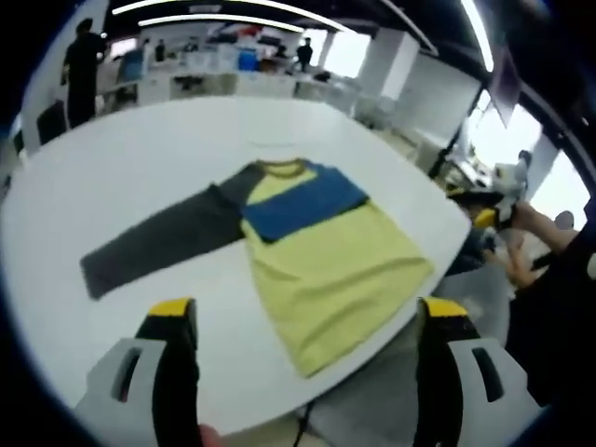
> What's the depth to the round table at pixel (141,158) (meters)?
0.370 m.
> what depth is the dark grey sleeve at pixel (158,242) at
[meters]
0.255 m.
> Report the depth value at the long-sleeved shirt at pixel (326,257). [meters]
0.335 m.
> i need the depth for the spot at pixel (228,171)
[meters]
0.423 m.
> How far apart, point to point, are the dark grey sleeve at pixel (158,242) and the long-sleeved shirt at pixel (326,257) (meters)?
0.286 m.
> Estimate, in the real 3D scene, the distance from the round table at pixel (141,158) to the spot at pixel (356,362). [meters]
0.639 m.
